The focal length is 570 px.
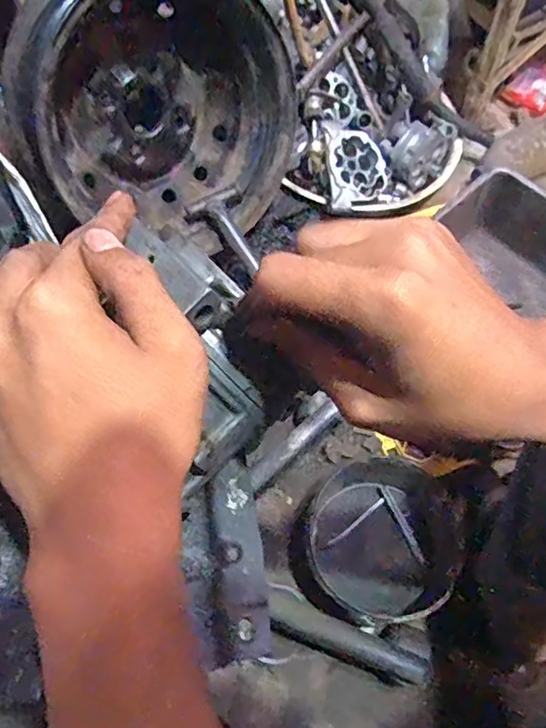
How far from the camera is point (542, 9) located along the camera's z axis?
100.6cm

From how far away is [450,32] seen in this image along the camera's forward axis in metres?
1.03

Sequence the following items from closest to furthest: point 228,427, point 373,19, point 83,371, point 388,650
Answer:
point 83,371 → point 228,427 → point 388,650 → point 373,19

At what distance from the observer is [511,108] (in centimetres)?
111.2

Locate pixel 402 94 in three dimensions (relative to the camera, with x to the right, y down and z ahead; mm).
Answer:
(217, -449, 991)

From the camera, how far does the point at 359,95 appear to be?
1.00 meters

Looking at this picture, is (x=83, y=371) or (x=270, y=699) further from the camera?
(x=270, y=699)

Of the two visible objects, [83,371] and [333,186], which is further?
[333,186]

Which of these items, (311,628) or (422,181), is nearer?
(311,628)

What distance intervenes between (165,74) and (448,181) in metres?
0.51

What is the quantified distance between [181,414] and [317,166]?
79.7 cm

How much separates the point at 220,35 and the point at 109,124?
0.654 feet

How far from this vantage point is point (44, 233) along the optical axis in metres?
0.77

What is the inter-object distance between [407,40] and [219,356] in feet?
3.06

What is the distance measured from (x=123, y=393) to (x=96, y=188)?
2.433ft

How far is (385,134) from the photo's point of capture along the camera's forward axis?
97.8 cm

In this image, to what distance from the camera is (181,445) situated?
0.714 feet

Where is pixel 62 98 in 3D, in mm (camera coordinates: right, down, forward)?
(-283, -356, 805)

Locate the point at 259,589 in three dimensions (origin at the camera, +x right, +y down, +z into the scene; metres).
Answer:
(-0.008, 0.126, 0.311)

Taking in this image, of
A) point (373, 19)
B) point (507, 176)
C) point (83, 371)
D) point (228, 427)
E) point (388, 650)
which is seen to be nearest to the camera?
point (83, 371)

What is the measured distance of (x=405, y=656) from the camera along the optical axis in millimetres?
611

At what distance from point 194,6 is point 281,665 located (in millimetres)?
870

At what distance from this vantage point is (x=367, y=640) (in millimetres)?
615
